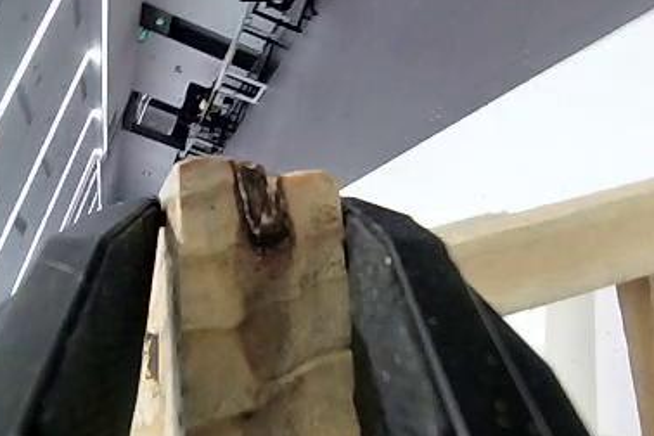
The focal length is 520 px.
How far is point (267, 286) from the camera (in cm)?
8.9
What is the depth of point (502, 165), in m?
0.462
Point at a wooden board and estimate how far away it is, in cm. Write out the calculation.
Position in the image: (538, 256)
Endpoints: (620, 187), (640, 275)
Size in pixels = √((640 - 620)² + (275 - 187)²) = 90 px
True size ≈ 2.0 cm
Depth = focal length · true size / size in pixels = 520 · 2.0 / 90 = 11.6 cm
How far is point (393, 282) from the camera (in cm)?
7.2
